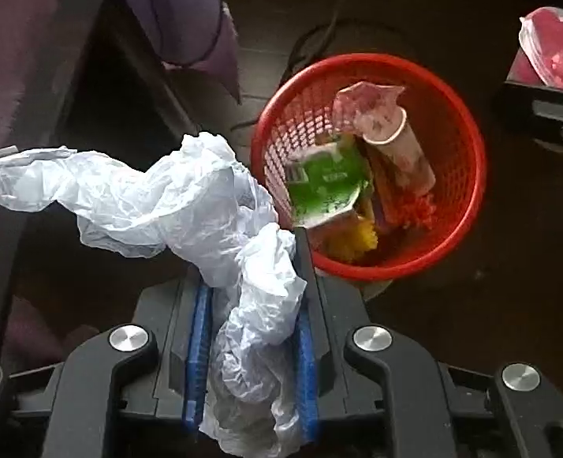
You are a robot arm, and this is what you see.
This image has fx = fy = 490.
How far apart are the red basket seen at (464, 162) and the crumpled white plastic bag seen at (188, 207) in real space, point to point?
Roughly 38.5 centimeters.
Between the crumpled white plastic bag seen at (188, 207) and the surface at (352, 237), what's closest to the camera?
The crumpled white plastic bag seen at (188, 207).
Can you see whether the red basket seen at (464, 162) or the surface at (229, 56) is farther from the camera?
The red basket seen at (464, 162).
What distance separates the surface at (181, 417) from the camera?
Roughly 7.1 centimeters.
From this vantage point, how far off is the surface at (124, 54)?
Roughly 29.7 centimeters.
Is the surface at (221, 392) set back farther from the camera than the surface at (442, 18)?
No.
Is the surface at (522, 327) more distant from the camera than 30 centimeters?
Yes.
